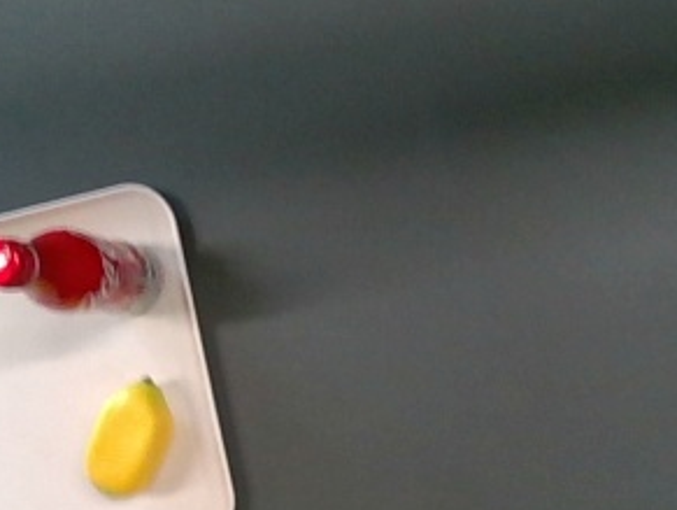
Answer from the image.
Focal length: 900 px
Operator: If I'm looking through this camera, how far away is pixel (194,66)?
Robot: 68 centimeters.
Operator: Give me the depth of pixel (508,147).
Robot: The depth is 64 centimeters.
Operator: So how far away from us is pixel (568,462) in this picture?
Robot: Roughly 61 centimeters.
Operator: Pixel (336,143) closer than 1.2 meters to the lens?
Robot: yes
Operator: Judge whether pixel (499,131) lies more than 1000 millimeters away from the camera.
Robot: no
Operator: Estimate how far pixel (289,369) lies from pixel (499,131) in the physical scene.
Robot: I get 22 centimeters.
